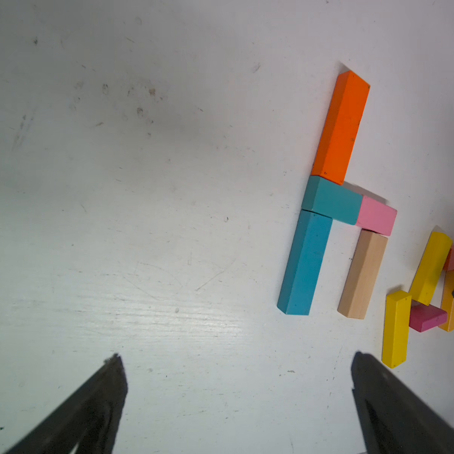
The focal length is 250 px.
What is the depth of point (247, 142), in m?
0.200
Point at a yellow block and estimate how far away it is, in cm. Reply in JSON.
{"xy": [427, 275], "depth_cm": 32.8}
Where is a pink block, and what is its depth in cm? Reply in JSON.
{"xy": [377, 216], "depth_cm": 26.3}
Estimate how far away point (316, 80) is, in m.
0.218
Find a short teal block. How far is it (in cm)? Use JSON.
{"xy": [314, 224], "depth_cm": 22.8}
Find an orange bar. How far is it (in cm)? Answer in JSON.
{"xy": [352, 89], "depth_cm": 22.3}
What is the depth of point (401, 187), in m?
0.294
